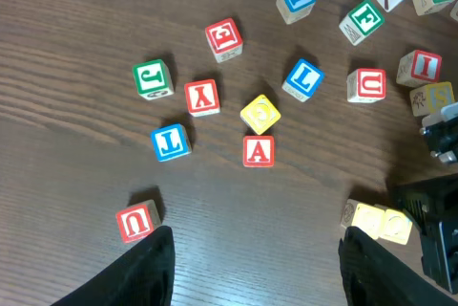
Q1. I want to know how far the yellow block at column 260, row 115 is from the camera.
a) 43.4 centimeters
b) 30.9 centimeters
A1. b

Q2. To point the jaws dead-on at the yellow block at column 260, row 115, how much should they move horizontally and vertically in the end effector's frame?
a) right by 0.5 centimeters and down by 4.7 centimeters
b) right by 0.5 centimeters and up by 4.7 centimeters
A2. a

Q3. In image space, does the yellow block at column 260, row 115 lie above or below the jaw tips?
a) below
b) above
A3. b

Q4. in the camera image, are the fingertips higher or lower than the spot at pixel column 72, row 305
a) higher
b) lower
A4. a

